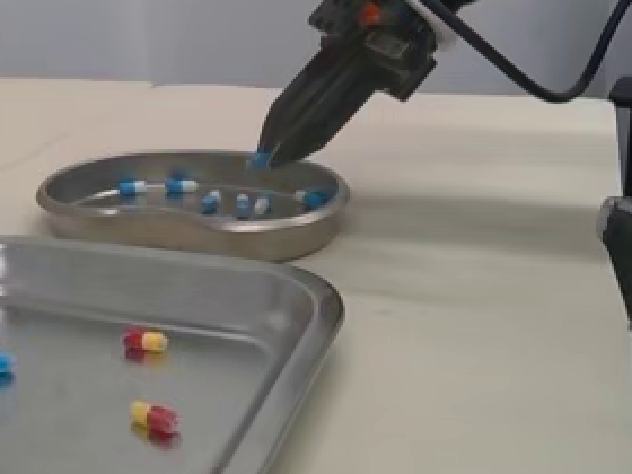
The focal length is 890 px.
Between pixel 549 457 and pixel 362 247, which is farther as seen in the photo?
pixel 362 247

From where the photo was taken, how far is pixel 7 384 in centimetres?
34.4

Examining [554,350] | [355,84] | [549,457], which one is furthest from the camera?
[355,84]

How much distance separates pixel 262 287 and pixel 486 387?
96mm

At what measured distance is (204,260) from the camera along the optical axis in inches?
15.20

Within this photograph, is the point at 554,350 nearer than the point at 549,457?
No

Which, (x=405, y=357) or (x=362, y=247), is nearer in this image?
(x=405, y=357)

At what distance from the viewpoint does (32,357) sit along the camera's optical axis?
36.3 centimetres

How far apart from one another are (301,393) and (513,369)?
9.3cm

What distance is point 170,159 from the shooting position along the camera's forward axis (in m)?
0.523

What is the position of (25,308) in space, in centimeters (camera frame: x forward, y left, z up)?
(39.9, 13.1, -3.2)

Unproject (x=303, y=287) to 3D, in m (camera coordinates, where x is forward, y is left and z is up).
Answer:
(0.366, 0.005, -0.020)

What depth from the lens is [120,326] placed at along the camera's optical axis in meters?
0.385

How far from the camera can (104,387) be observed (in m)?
0.344

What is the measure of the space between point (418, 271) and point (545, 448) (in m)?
0.132

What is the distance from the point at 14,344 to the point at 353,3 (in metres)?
0.216

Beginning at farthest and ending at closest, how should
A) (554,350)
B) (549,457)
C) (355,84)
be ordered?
1. (355,84)
2. (554,350)
3. (549,457)

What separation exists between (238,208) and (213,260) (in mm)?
109

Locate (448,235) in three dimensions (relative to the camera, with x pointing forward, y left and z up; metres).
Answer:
(0.463, -0.066, 0.002)

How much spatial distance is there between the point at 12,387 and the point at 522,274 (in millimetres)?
231

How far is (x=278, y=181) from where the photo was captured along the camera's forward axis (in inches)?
19.77

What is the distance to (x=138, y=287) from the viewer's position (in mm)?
389

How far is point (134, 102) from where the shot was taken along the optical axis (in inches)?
28.18
